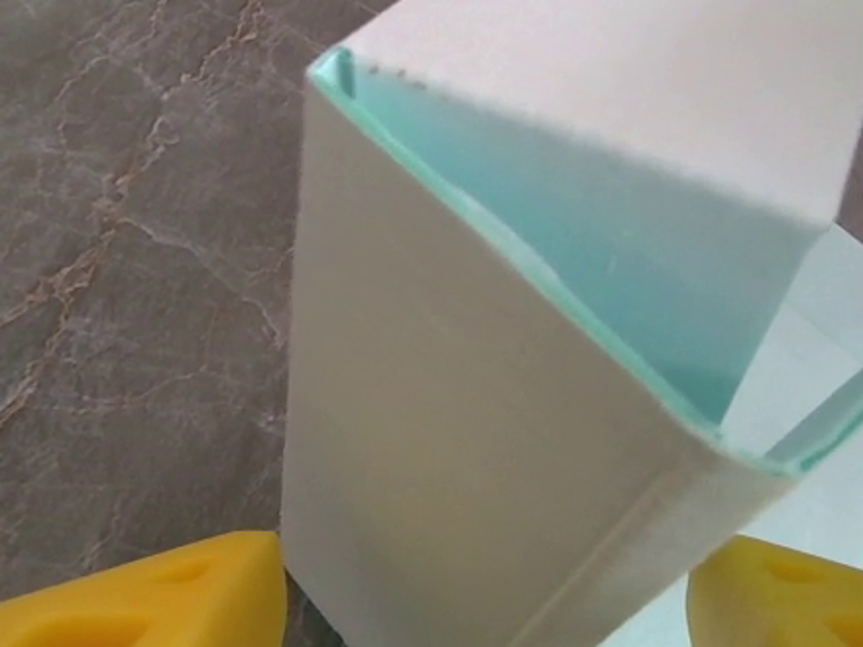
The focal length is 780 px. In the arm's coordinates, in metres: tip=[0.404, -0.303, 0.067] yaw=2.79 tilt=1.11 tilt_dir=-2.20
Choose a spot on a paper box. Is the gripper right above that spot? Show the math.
Paper box: pixel (486, 457)
Spot straight below the gripper: (390, 611)
Gap right in the picture ≈ -0.015 m (measured in the arm's xy plane; from this camera angle, the point appears right of the landing spot)
Gap up in the picture ≈ 0.001 m
Picture right, in the arm's axes = (cos(yaw), sin(yaw)) = (cos(2.79), sin(2.79)) = (-0.939, 0.344)
Picture up, in the arm's axes = (-sin(yaw), cos(yaw)) = (-0.344, -0.939)
Move = gap right × picture right + gap up × picture up = -0.015 × (-0.939, 0.344) + 0.001 × (-0.344, -0.939) = (0.014, -0.006) m
Target = tip + move = (0.404, -0.303) + (0.014, -0.006) = (0.418, -0.309) m
Distance to move = √(0.014² + (-0.006)²) = 0.015 m
Lined up (within 0.02 m)? 0.015 < 0.02, so yes
